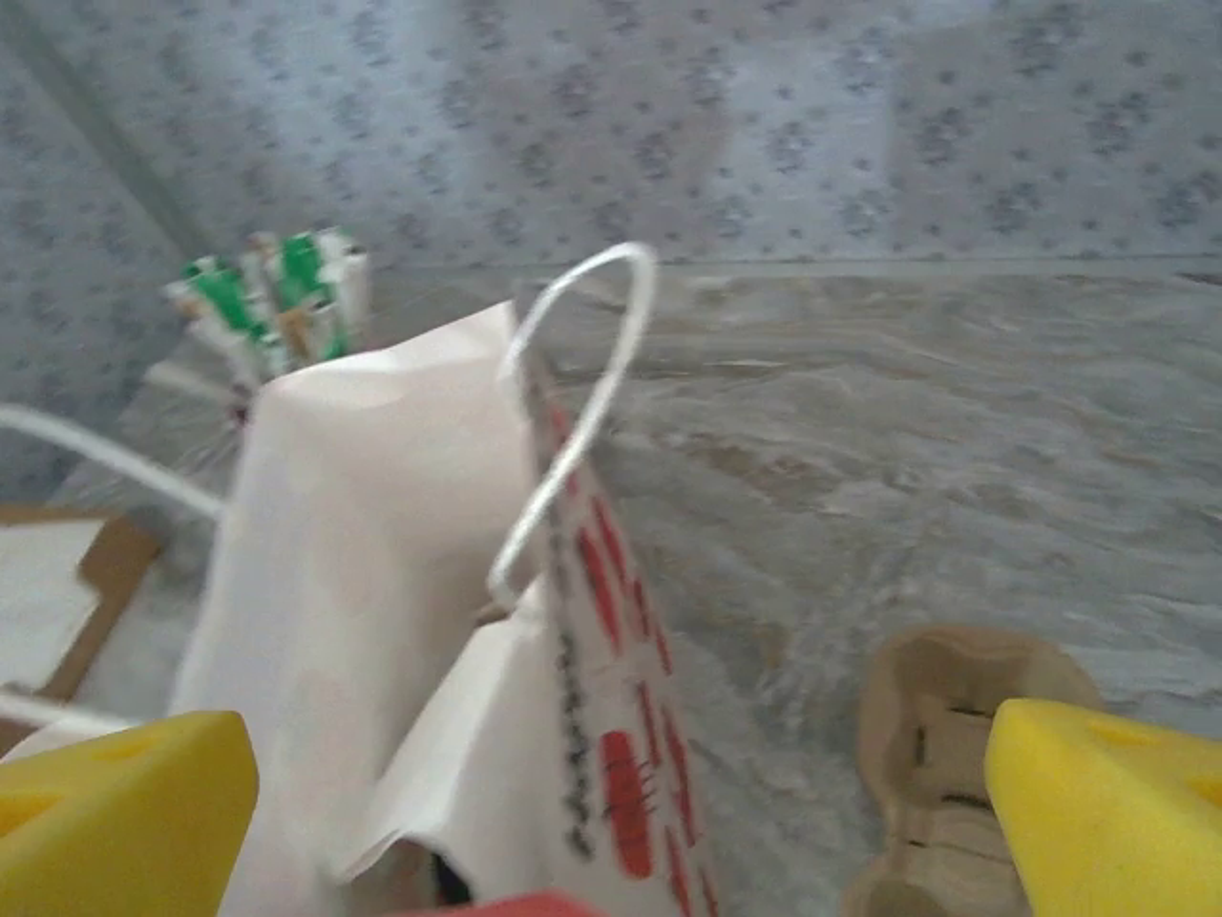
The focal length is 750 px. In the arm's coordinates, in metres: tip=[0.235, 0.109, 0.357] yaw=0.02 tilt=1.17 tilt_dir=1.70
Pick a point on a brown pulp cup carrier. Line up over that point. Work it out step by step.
Brown pulp cup carrier: at (940, 682)
Going straight down, the gripper lands: below the image
Offset right in the image ≈ 0.095 m
Offset up in the image ≈ 0.130 m
Image right, in the arm's axes = (cos(yaw), sin(yaw)) = (cos(0.02), sin(0.02)) = (1.000, 0.020)
Image up, in the arm's axes = (-sin(yaw), cos(yaw)) = (-0.020, 1.000)
Move = offset right × image right + offset up × image up = 0.095 × (1.000, 0.020) + 0.130 × (-0.020, 1.000) = (0.092, 0.132) m
New position = tip + move = (0.235, 0.109) + (0.092, 0.132) = (0.327, 0.241) m
Length of the move = √(0.092² + 0.132²) = 0.161 m
Lined up before moving (within 0.02 m)? 0.161 ≥ 0.02, so no
